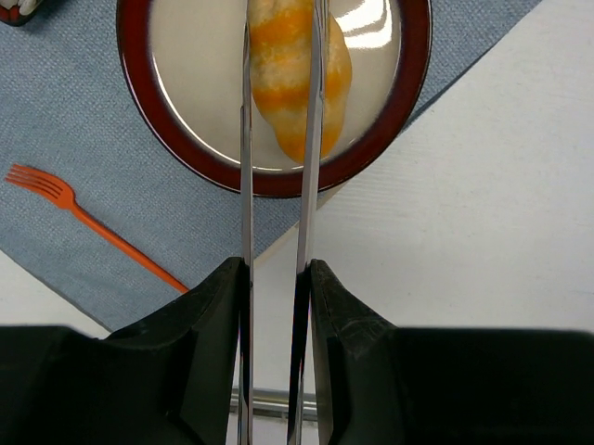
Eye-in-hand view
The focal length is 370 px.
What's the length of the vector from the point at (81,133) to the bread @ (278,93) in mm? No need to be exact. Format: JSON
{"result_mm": 174}

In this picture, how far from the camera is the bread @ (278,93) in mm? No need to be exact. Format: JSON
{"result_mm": 190}

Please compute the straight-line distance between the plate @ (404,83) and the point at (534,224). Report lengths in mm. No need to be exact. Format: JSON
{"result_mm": 168}

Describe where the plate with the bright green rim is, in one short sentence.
The plate's rim is dark reddish-brown, not green, and it sits at the top of the view, partly on the cloth.

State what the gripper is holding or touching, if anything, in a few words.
Possibly the bread-like item; contact is unclear

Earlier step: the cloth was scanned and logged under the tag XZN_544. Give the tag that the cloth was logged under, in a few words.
XZN_544

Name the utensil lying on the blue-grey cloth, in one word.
Fork

